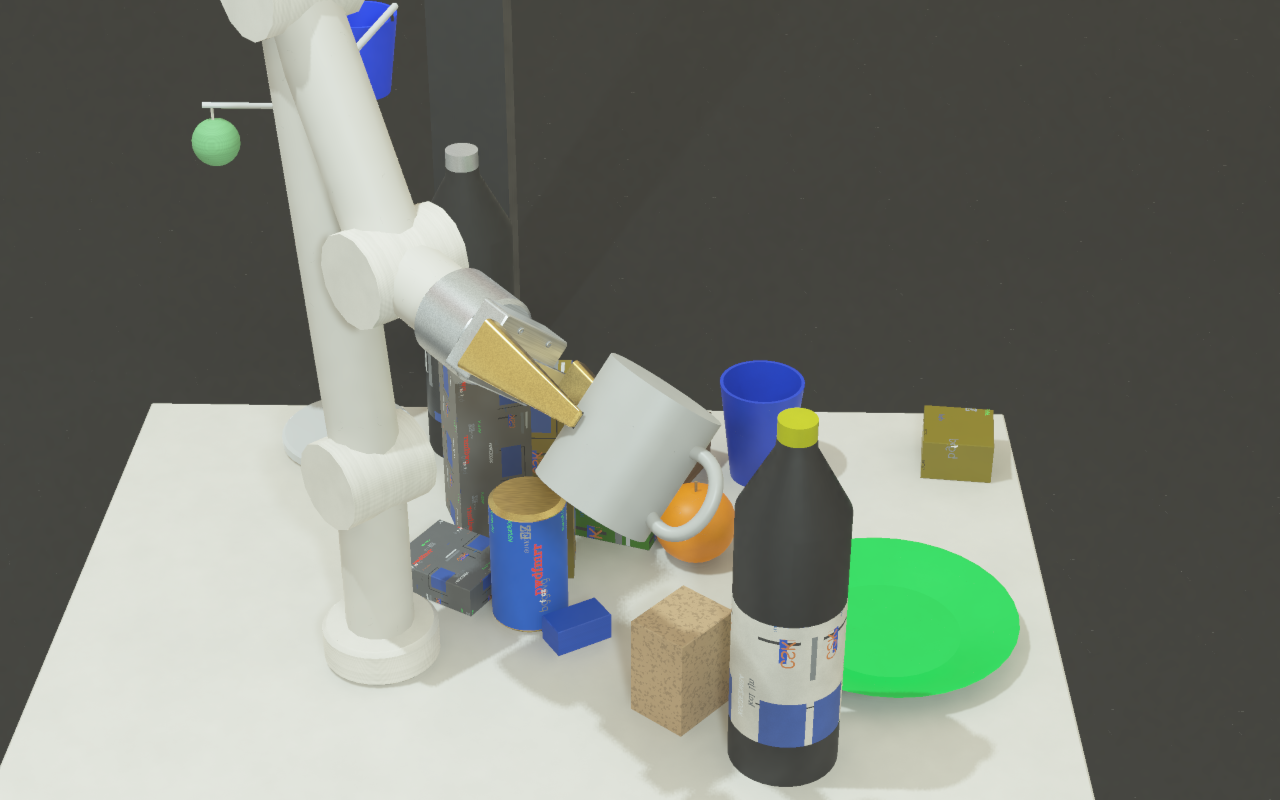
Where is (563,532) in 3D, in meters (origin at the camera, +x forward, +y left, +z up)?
(1.792, 0.064, -0.112)

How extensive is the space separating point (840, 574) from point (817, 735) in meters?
0.15

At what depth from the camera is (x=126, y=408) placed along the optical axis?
11.210 ft

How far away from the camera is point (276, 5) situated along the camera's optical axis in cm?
148.9

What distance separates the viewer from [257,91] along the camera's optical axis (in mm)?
4519

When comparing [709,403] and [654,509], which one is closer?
[654,509]

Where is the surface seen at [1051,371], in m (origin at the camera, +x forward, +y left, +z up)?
(3.523, -0.682, 0.047)

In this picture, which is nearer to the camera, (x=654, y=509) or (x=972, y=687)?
(x=654, y=509)

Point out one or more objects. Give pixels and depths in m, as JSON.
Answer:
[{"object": "ball", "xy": [216, 142], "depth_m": 1.883}, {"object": "bottle", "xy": [789, 611], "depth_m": 1.570}]

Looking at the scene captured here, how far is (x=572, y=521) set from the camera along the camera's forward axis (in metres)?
1.86

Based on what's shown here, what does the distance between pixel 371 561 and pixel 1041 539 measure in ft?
5.27

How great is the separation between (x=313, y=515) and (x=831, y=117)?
8.610 ft

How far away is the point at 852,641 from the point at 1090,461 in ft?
5.15

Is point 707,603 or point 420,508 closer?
point 707,603

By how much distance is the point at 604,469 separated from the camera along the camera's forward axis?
1.38 m

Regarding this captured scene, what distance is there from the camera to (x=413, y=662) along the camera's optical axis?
176.0cm

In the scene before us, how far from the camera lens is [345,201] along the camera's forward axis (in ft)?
5.06

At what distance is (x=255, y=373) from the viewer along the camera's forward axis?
3.51 metres
